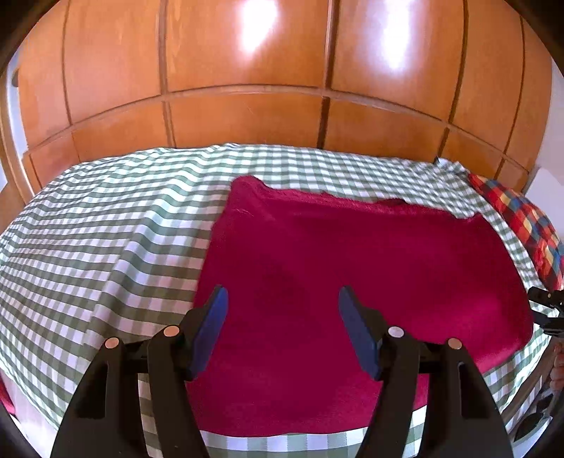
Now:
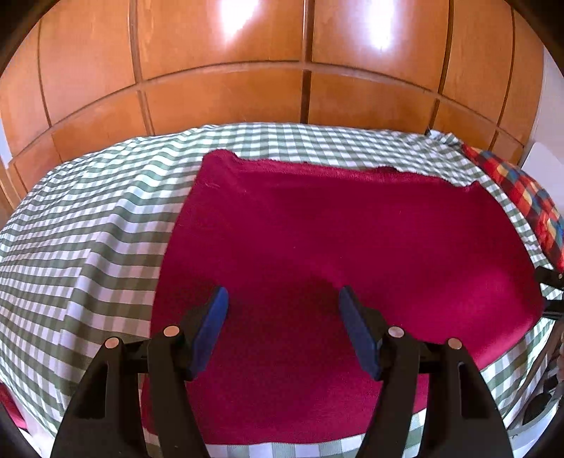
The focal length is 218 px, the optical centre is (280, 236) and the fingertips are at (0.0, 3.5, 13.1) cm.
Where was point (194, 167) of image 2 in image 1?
[218, 187]
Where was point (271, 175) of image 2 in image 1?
[295, 204]
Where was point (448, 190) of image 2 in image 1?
[451, 221]
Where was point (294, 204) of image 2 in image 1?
[316, 234]
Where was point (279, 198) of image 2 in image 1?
[303, 227]
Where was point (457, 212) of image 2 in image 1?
[457, 244]
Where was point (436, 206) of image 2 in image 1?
[438, 238]
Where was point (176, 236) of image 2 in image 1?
[208, 254]
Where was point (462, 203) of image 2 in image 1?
[463, 233]
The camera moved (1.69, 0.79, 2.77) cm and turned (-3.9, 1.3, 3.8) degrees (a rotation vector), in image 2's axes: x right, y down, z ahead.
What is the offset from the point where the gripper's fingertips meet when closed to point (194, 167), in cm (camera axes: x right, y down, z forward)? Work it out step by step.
Same point in image 1: (218, 187)
Lens distortion: too large to triangulate
Depth by eye ≈ 28.9 cm
Right of the camera ≈ -12.6 cm
Down from the camera ≈ -10.1 cm
From the fingertips = (right, down, depth) - fingertips = (-12.6, -10.1, 28.9) - (0.0, 3.5, 13.1) = (-12.6, -13.6, 15.8) cm
If I closed now, would that point be between the fingertips? no
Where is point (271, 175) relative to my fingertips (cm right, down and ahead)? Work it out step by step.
Same point in image 1: (295, 204)
Lens distortion: small
Without the rotation = (295, 204) rotated by (3.9, -1.3, -3.8) degrees = (288, 188)
Disparity in x = 288 - 271 = 17 px
Pixels from centre = 288 - 280 = 8 px
Depth = (focal length · move right - pixels from centre · move ahead) / disparity = (218 · 1.69 - 8 · 2.77) / 17 = (368.42 - 22.16) / 17 = 346.26 / 17 = 20.4 cm
Right of the camera = (x - centre x) · depth / focal length = (271 - 280) · 20.4 / 218 = -0.8 cm
Down from the camera = (y - centre y) · depth / focal length = (175 - 236) · 20.4 / 218 = -5.7 cm
From the fingertips = (right, down, depth) - fingertips = (-0.8, -5.7, 20.4) - (0.0, 3.5, 13.1) = (-0.8, -9.2, 7.3) cm
If I closed now, would that point be between the fingertips? no
